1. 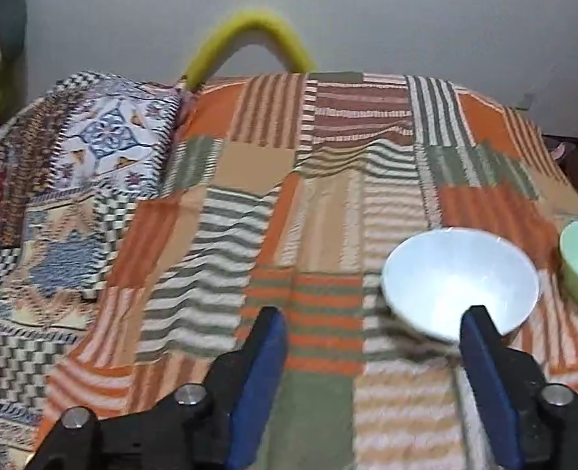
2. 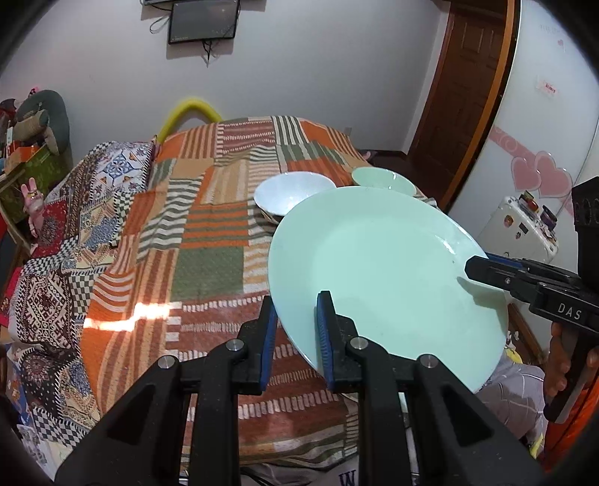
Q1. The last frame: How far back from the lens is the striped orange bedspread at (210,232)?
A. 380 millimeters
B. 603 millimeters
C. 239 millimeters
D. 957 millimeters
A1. A.

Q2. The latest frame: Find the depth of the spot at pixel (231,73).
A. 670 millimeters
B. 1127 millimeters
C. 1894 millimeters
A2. B.

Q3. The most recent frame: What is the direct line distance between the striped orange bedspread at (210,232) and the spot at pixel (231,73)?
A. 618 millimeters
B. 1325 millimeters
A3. B.

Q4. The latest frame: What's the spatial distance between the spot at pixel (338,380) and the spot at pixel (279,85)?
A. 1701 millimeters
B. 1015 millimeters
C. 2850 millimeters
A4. A.

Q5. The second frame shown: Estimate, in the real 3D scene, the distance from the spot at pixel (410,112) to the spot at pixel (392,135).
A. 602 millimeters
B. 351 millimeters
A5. B.

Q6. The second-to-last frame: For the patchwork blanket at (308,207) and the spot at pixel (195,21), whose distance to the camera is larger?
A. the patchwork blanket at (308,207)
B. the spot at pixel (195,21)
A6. B.

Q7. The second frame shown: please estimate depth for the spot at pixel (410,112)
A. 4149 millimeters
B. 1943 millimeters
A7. B.

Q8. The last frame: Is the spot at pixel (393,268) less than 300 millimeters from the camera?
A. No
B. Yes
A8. B.

